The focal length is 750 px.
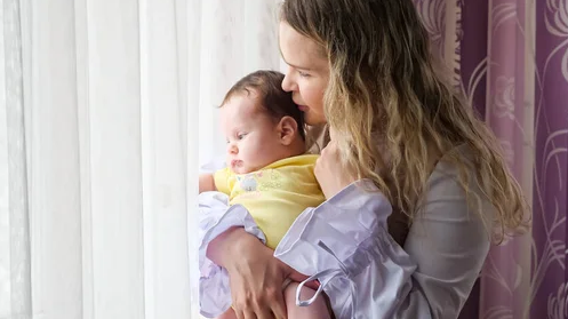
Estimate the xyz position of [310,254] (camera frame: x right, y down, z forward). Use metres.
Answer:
(0.04, 0.14, 1.11)

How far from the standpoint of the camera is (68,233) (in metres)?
0.88

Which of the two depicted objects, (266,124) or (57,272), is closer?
(57,272)

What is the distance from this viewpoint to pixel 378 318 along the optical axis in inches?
42.5

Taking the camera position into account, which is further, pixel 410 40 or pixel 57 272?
pixel 410 40

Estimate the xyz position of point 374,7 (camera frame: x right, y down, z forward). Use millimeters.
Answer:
(144, -243, 1195)

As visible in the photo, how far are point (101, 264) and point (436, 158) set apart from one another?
0.54 meters

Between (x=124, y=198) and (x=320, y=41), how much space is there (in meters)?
0.41

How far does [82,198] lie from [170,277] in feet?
0.62

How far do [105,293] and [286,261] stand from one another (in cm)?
28

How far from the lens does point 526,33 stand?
1.92 metres

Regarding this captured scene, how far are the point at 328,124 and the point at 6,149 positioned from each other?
570 millimetres

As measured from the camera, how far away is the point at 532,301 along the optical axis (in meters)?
1.96

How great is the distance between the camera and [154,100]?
3.40 feet

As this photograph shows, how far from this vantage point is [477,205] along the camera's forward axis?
45.9 inches

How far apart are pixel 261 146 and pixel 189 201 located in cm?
19

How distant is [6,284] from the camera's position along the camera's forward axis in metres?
0.84

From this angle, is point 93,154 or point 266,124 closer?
point 93,154

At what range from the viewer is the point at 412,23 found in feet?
3.99

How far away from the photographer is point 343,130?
119 cm

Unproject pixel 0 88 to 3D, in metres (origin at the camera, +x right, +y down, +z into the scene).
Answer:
(-0.31, -0.08, 0.83)
